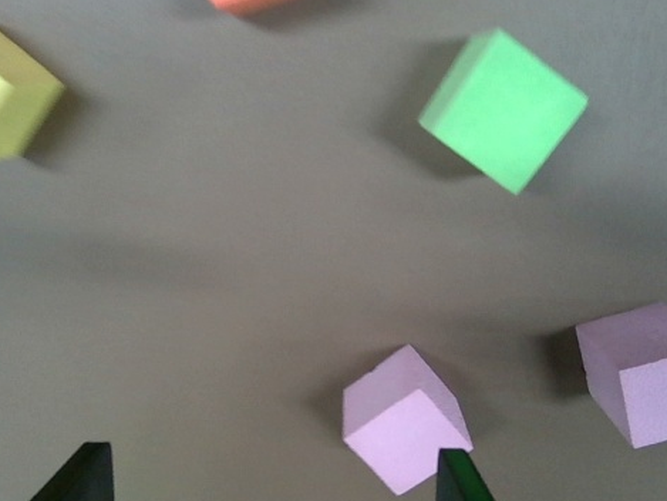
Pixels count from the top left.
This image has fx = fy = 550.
point-to-point distance point [354, 204]–point [115, 265] (cm)	17.3
point [448, 245] camera depth (cm)	37.7
point [115, 265] depth value (cm)	38.2
distance camera to point [324, 430] (cm)	42.3
depth of point [107, 323] (cm)	39.6
point [354, 204] depth (from camera) (cm)	36.8
distance between point [440, 23] and point [324, 430] (cm)	29.7
